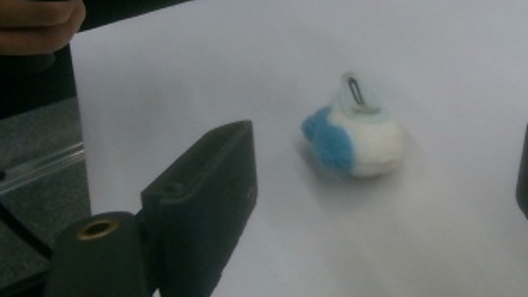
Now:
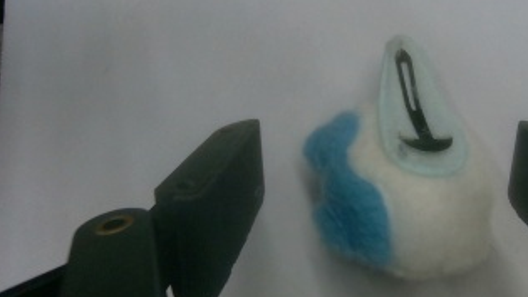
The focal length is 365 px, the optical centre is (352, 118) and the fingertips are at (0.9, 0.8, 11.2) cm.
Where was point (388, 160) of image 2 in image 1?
[348, 117]
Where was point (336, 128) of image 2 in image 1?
[318, 112]
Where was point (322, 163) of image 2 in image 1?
[313, 127]
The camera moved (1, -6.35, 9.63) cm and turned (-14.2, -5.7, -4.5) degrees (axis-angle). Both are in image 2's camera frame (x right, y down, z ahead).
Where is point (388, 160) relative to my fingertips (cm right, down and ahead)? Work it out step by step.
Same point in image 1: (348, 117)
Lens distortion: small
With the camera's turn undone = (348, 117) rotated by (14.2, 5.7, 4.5) degrees = (389, 26)
Shift in y = 26 - 160 = -134 px
Pixels from centre = 26 - 118 = -92 px
Depth = (focal length * move down - pixels from centre * move ahead) / shift = (365 * (-6.35) - (-92) * 9.63) / (-134) = (-2317.75 - (-885.96)) / (-134) = -1431.79 / (-134) = 10.7 cm
Right of the camera = (x - centre x) * depth / focal length = (388 - 352) * 10.7 / 365 = 1.1 cm
Down from the camera = (y - centre y) * depth / focal length = (160 - 118) * 10.7 / 365 = 1.2 cm
From the fingertips = (right, down, depth) - fingertips = (1.1, 1.2, 10.7) - (0.9, 0.8, 11.2) = (0.2, 0.4, -0.5) cm
Is that point where the fingertips would close? yes
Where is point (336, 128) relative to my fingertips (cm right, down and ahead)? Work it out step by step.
Same point in image 1: (318, 112)
Lens distortion: small
With the camera's turn undone = (318, 112) rotated by (14.2, 5.7, 4.5) degrees = (358, 18)
Shift in y = 18 - 128 = -110 px
Pixels from centre = 18 - 118 = -100 px
Depth = (focal length * move down - pixels from centre * move ahead) / shift = (365 * (-6.35) - (-100) * 9.63) / (-110) = (-2317.75 - (-963)) / (-110) = -1354.75 / (-110) = 12.3 cm
Right of the camera = (x - centre x) * depth / focal length = (336 - 352) * 12.3 / 365 = -0.5 cm
Down from the camera = (y - centre y) * depth / focal length = (128 - 118) * 12.3 / 365 = 0.3 cm
From the fingertips = (right, down, depth) - fingertips = (-0.5, 0.3, 12.3) - (0.9, 0.8, 11.2) = (-1.4, -0.5, 1.1) cm
Is that point where the fingertips would close? maybe
